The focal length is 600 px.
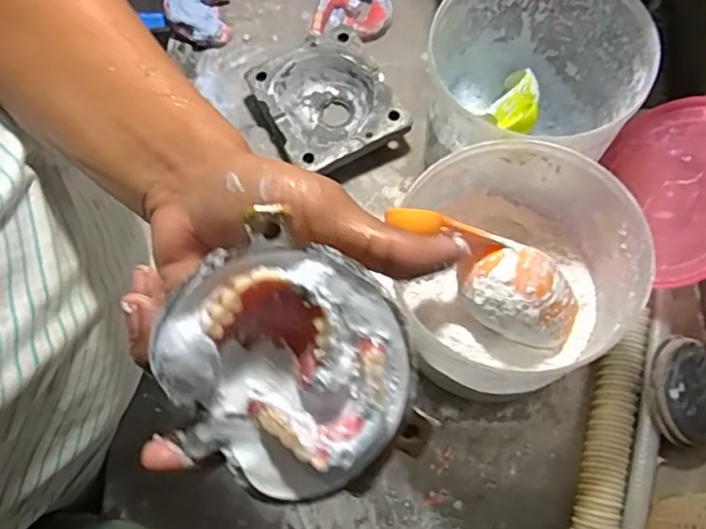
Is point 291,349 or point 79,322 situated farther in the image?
point 79,322

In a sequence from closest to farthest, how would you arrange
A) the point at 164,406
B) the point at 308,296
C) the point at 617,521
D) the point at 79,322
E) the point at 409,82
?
the point at 308,296, the point at 79,322, the point at 617,521, the point at 164,406, the point at 409,82

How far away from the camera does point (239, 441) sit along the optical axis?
0.788ft

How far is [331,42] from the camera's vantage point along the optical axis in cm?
57.9

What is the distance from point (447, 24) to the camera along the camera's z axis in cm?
48.0

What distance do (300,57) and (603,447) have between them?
1.409 feet

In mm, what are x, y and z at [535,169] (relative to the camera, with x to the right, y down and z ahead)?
(130, -68, 427)

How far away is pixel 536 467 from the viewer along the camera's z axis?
1.566ft

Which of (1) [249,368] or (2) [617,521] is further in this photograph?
(2) [617,521]

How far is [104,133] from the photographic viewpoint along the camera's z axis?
29.9 centimetres

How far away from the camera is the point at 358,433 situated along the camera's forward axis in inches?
9.44

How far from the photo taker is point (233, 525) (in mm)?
466

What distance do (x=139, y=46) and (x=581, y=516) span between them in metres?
0.422

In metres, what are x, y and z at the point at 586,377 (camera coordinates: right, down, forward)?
(0.193, 0.094, 0.497)

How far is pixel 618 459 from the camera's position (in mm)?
443

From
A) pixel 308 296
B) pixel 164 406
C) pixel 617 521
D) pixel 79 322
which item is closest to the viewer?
pixel 308 296

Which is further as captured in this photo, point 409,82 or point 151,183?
point 409,82

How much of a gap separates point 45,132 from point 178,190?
0.096 m

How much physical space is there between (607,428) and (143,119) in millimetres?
389

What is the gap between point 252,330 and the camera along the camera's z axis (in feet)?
0.787

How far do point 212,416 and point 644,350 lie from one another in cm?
37.4

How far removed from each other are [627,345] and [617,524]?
13.4cm

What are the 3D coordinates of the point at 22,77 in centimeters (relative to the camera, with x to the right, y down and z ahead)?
(-17.4, -9.8, 31.4)
